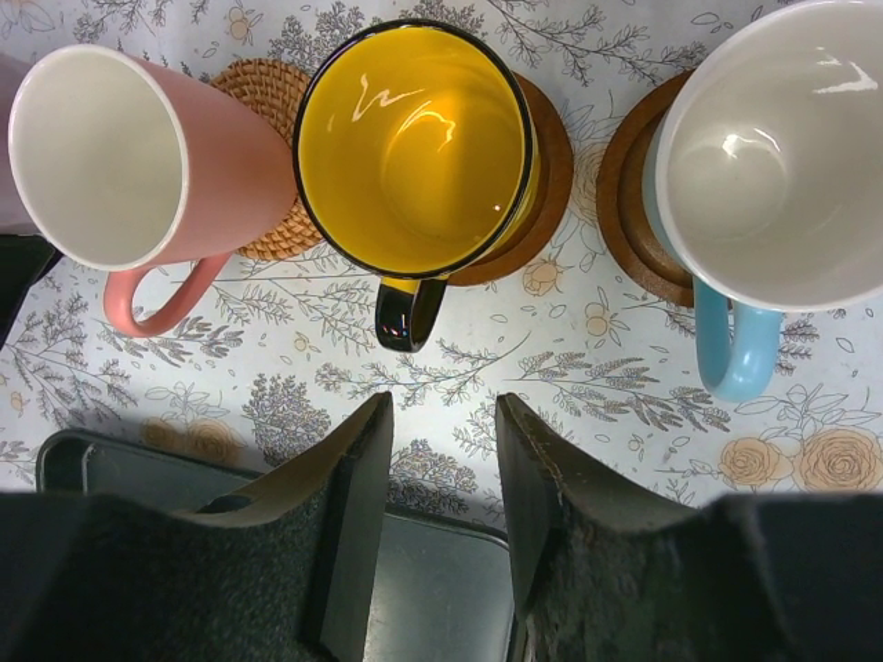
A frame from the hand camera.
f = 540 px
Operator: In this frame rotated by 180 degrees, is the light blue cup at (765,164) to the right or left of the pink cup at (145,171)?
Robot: left
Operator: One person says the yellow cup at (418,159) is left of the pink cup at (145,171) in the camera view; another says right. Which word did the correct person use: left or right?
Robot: right
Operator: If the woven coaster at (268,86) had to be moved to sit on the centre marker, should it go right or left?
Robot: right
